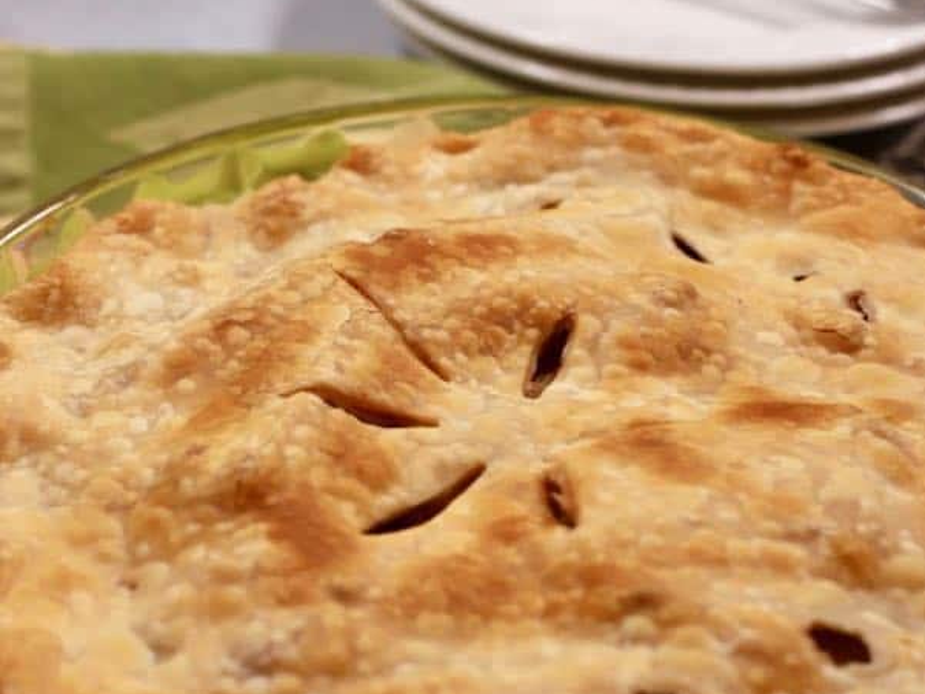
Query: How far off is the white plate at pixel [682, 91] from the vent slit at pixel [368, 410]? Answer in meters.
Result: 0.224
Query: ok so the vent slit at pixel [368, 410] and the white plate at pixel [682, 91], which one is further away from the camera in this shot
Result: white plate
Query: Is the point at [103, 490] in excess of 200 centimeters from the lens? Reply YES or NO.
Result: NO.
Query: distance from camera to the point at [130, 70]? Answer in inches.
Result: 32.4
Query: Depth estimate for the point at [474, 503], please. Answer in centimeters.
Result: 61.4
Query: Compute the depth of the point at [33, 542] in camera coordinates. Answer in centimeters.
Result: 61.2
